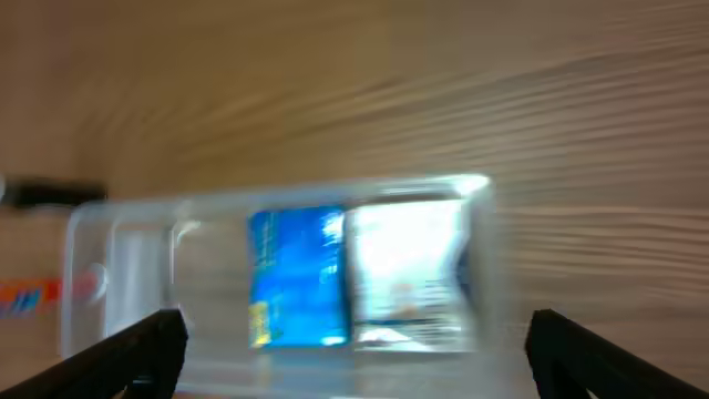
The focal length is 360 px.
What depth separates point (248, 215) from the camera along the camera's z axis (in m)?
0.349

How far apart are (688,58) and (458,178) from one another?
0.186 m

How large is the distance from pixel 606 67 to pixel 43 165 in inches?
23.32

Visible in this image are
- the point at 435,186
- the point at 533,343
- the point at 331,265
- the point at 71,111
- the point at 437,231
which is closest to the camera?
the point at 533,343

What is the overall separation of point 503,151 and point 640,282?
0.447 ft

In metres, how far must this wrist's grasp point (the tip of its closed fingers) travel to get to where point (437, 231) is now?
0.174

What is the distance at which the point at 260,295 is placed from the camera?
297 mm

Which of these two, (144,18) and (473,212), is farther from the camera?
(144,18)

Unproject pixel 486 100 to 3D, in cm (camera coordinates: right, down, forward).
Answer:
(11.3, -8.2, 29.9)

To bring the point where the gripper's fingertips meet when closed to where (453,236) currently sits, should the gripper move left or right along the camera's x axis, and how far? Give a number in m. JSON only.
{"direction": "right", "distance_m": 0.072}

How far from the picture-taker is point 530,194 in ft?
0.933

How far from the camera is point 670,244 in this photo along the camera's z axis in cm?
25.7

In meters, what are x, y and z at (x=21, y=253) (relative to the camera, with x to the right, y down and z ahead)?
(-0.394, 0.066, 0.425)

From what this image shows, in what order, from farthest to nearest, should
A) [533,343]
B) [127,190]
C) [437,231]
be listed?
1. [127,190]
2. [437,231]
3. [533,343]

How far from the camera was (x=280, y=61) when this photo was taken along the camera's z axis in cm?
35.4

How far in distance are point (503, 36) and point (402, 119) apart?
0.107m

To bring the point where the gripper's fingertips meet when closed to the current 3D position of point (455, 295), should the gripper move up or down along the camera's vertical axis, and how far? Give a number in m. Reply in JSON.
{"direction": "down", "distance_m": 0.033}

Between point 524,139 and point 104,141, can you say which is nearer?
point 524,139

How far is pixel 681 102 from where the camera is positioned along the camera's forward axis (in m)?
0.262

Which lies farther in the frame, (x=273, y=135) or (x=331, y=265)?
(x=273, y=135)

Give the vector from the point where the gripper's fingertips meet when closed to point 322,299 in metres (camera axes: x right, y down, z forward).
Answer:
(-0.022, 0.045, 0.187)

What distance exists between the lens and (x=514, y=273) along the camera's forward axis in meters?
0.283

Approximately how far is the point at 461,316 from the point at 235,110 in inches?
11.13

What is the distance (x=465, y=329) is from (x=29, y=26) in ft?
2.027

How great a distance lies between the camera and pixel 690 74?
262 millimetres

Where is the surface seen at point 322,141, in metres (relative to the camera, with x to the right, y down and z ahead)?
(-0.026, -0.053, 0.335)

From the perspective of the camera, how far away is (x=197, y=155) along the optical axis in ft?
1.216
